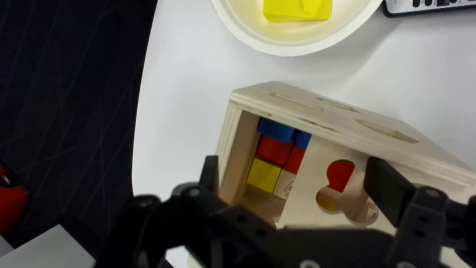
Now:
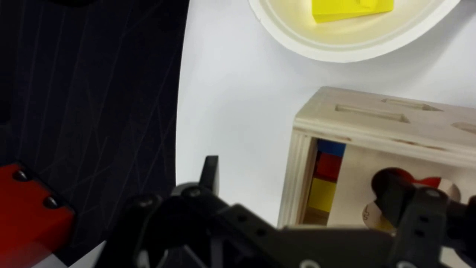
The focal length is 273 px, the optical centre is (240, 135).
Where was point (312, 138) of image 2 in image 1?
[243, 111]
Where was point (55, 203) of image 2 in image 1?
[8, 181]
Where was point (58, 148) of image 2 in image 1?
[17, 124]
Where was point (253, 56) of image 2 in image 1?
[212, 44]
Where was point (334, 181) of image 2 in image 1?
[272, 163]
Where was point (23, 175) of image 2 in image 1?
out of view
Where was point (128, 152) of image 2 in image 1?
[93, 136]
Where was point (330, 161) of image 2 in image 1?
[269, 144]
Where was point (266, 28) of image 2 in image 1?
[221, 19]
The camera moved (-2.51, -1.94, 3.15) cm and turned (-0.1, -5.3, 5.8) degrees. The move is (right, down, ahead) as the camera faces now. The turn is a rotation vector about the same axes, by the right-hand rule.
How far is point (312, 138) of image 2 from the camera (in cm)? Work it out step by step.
In image 1: (243, 111)
Lens distortion: small
Corrected for the turn = (243, 111) rotated by (0.1, 5.3, -5.8) degrees = (266, 109)
Parallax in x = 266 - 312 = -46 px
Pixels from centre = 266 - 240 = 26 px
Depth = (focal length * move right - pixels from centre * move ahead) / parallax = (273 * (-2.51) - 26 * 3.15) / (-46) = (-685.23 - 81.9) / (-46) = -767.13 / (-46) = 16.7 cm
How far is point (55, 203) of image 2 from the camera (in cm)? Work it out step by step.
In image 1: (8, 181)
Lens distortion: small
Corrected for the turn = (8, 181) rotated by (0.1, 5.3, -5.8) degrees = (54, 198)
Parallax in y = 198 - 203 = -5 px, too small to triangulate
Estimated depth: about 162.8 cm
